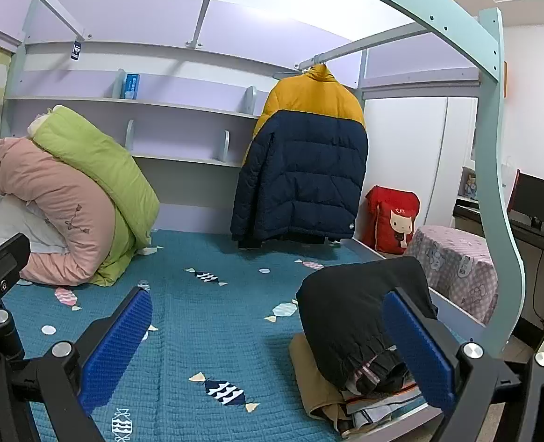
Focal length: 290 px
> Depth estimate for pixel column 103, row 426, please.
Measured from the camera, pixel column 103, row 426 is 37.7 cm away.
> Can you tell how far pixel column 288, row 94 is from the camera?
In this image, the depth of pixel column 288, row 94 is roughly 113.7 cm.
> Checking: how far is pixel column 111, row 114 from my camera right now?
As far as I can tell, pixel column 111, row 114 is 115.9 cm from the camera.
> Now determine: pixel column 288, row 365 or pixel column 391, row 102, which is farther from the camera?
Comparing pixel column 391, row 102 and pixel column 288, row 365, the more distant object is pixel column 391, row 102.
